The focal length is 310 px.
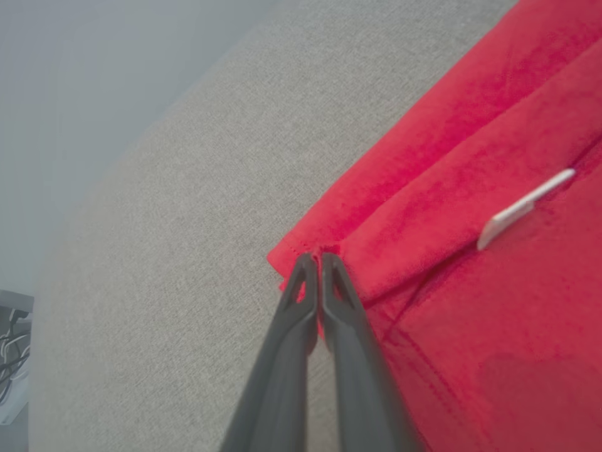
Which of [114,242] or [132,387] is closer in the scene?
[132,387]

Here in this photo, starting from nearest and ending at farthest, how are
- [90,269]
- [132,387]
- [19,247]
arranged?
[132,387] → [90,269] → [19,247]

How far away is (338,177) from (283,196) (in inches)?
1.39

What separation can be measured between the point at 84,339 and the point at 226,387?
0.142m

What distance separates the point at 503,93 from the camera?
125 mm

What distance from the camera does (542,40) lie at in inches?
4.89

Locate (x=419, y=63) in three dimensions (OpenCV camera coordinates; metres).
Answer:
(0.068, -0.094, 0.169)

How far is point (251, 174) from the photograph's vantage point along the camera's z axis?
20.3cm

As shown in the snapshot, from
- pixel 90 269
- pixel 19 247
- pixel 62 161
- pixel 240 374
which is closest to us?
pixel 240 374

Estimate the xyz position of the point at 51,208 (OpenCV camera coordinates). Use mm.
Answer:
(-481, -33, 614)

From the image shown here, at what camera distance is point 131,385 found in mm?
186

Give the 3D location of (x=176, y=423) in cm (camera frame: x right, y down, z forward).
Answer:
(-6.3, 10.0, 16.0)

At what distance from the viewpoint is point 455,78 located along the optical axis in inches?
5.50

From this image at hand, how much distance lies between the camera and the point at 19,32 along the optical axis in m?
0.421

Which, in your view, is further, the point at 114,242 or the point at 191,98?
the point at 191,98

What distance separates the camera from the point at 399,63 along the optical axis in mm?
176

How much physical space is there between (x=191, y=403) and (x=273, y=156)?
0.477 ft

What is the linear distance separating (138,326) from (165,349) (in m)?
0.032

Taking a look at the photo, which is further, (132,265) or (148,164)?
(148,164)

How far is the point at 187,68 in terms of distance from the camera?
1.792 ft

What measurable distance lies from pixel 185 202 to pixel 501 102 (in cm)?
20.3

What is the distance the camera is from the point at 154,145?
29.8cm

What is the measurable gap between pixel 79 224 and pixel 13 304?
0.632m
